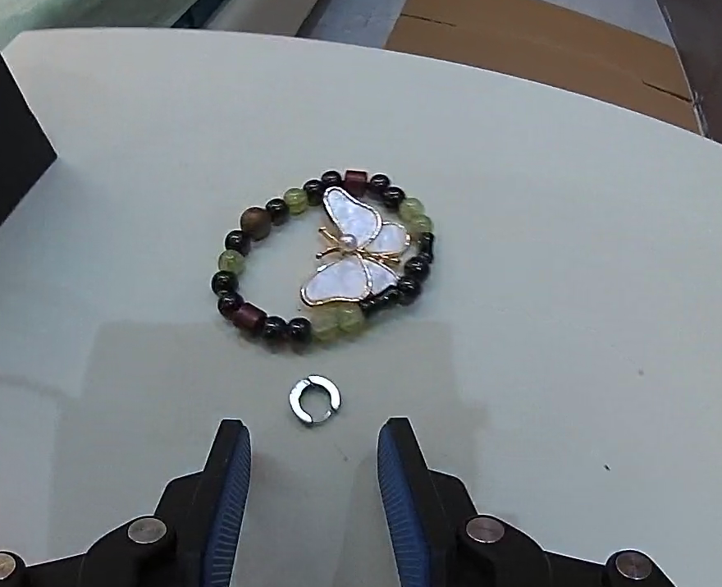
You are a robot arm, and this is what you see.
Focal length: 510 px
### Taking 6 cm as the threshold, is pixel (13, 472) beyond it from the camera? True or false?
true

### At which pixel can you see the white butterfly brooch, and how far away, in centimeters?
(357, 253), 15.3 cm

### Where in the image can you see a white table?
(591, 318)

